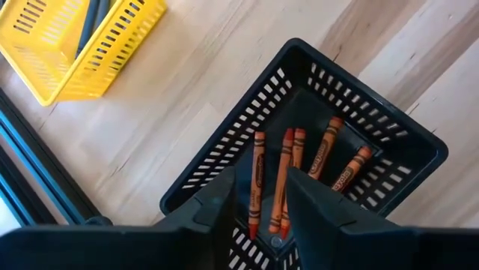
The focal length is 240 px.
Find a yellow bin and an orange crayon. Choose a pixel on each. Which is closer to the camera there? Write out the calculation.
Yellow bin: at (40, 22), depth ≈ 25.4 cm
Orange crayon: at (275, 221), depth ≈ 19.9 cm
Depths: 19.9 < 25.4
Answer: orange crayon
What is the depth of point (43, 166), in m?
0.265
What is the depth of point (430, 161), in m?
0.132
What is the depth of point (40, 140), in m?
0.287
